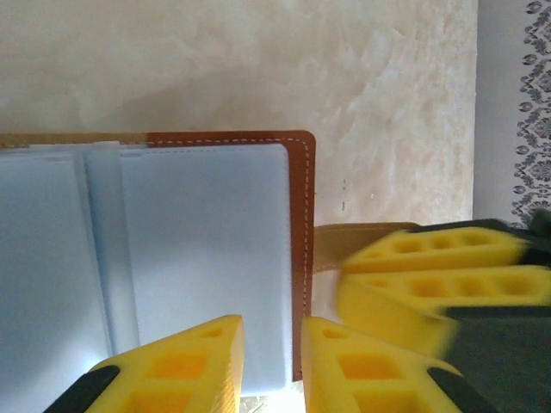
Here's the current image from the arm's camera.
For the fingers to line up with the brown leather near (299, 142), the hand should shift 0.9 centimetres to the right.
Depth-wise, along the approach, the brown leather near (299, 142) lies in front of the fingers by 4.7 centimetres.
Looking through the wrist camera, the vertical separation between the gripper's forward line and the brown leather near (299, 142) is 4.1 centimetres up.
